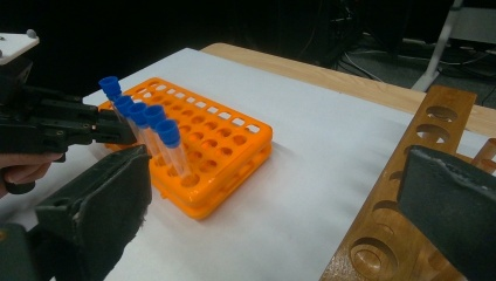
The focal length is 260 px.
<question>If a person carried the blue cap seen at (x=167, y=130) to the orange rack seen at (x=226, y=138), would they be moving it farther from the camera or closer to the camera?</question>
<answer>Farther.</answer>
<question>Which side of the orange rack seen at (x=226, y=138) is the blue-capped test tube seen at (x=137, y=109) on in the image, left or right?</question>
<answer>Left.</answer>
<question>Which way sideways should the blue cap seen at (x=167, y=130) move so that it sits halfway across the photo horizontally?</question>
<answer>Right.</answer>
